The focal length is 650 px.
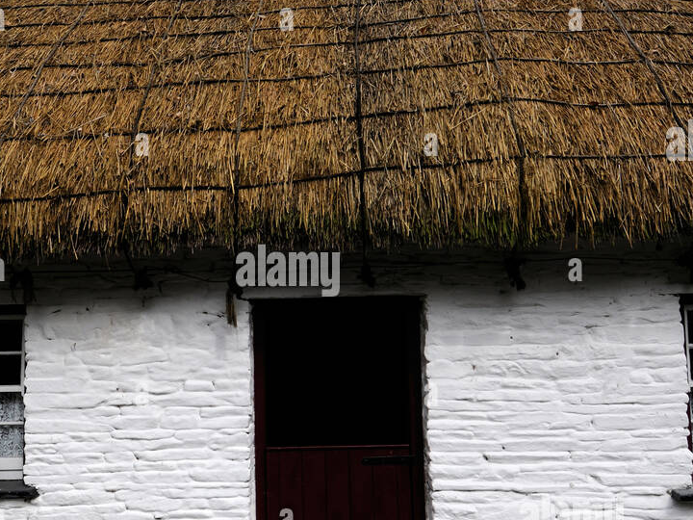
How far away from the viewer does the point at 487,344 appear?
4.59m

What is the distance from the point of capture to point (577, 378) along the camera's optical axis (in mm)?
4583

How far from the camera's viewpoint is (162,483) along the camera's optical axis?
4.33 metres

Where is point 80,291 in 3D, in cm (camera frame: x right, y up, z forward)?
(-192, -22, 450)

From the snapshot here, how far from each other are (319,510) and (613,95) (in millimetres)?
3613

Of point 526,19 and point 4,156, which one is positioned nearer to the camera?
point 4,156

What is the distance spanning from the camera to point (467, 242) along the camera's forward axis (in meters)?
4.27

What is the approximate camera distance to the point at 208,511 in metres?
4.33

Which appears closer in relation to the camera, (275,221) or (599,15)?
(275,221)

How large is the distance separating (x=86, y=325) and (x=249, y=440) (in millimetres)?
1432

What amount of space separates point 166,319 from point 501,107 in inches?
108

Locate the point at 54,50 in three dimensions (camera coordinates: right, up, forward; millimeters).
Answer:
(-2442, 1739, 5362)

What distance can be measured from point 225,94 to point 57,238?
1645mm

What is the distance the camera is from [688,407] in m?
4.70

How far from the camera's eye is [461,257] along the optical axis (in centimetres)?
466

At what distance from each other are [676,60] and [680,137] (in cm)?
107

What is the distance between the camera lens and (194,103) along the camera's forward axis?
475 centimetres

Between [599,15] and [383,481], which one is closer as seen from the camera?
[383,481]

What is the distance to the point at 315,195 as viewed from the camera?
416 centimetres

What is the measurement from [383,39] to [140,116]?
6.87 ft

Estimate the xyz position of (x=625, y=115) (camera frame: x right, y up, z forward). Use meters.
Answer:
(1.86, 0.96, 4.67)
